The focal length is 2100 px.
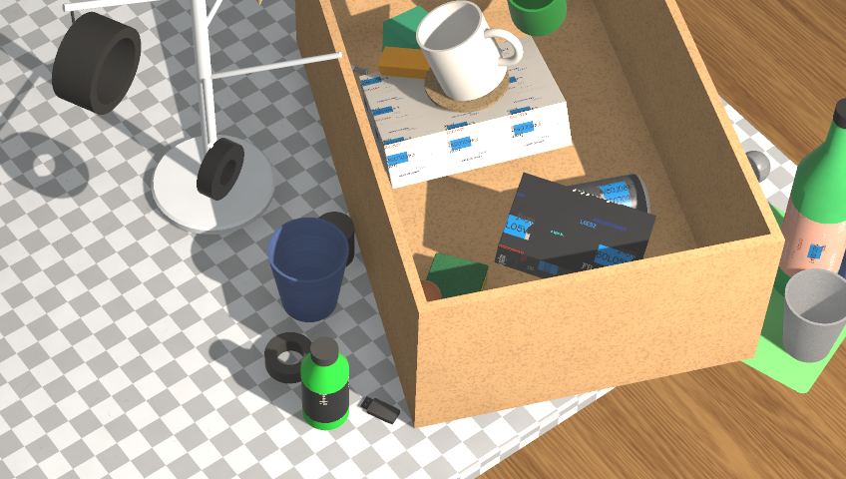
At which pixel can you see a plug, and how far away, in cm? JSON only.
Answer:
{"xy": [380, 409], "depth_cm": 233.5}

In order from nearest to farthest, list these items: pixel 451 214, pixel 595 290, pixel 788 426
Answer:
1. pixel 595 290
2. pixel 451 214
3. pixel 788 426

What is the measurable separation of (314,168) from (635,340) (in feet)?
1.586

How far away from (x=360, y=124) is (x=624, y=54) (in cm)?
47.3

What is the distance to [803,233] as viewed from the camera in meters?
2.352

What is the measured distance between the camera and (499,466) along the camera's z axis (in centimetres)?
334.9

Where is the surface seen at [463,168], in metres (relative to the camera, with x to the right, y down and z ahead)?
(0.047, -0.082, 2.422)

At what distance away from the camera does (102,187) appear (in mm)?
2527

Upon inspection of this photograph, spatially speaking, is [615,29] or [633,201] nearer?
[633,201]

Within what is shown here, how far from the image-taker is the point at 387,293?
2335 millimetres

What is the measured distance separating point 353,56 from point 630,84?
350 mm

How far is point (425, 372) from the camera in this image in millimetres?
2245

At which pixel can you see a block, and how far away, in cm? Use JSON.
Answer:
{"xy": [403, 63], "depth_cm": 249.3}

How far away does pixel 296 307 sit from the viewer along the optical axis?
2387mm

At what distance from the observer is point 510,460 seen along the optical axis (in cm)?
335.6

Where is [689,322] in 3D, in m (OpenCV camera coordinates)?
(0.292, 0.091, 2.304)

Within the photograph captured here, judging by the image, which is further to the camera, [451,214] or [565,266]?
[451,214]

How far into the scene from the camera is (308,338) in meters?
2.376

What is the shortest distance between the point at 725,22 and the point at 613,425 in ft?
3.069
